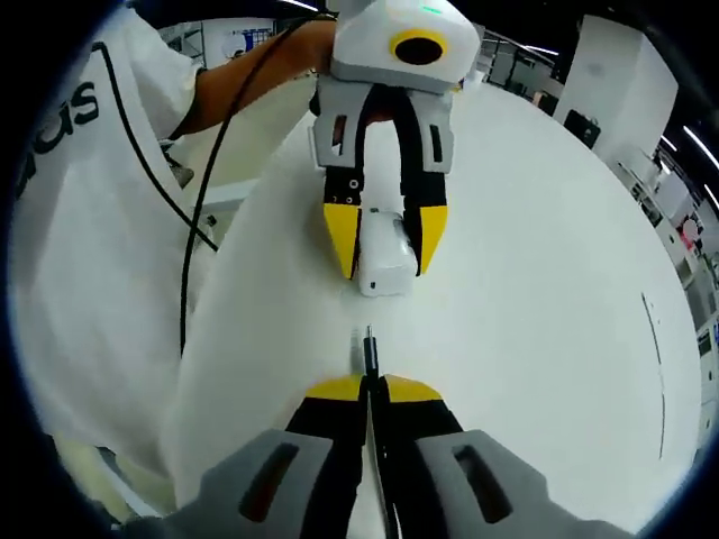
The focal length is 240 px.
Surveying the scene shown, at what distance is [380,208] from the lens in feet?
0.694

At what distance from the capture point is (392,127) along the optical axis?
33.0 centimetres

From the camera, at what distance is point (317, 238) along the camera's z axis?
186 millimetres

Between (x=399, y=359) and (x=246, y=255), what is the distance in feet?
0.459

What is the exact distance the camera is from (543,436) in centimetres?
10.6

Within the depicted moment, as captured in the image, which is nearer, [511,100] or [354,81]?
[354,81]

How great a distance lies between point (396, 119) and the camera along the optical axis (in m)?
0.147

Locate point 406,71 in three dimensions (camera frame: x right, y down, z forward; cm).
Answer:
(1.8, -11.3, 9.5)

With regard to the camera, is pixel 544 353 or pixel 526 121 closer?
pixel 544 353

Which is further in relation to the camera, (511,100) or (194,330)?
(511,100)

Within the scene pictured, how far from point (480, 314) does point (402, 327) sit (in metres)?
0.060

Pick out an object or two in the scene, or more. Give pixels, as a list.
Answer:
- black cable (212,157)
- Type-C cable (371,355)

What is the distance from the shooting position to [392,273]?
14.0 cm

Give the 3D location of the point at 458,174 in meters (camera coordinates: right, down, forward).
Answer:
(0.106, -0.123, 0.262)

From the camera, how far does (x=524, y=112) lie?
0.691 metres

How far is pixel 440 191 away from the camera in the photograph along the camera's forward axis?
0.462ft

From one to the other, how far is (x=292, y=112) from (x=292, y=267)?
6.772ft

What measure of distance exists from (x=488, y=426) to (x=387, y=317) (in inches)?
3.98
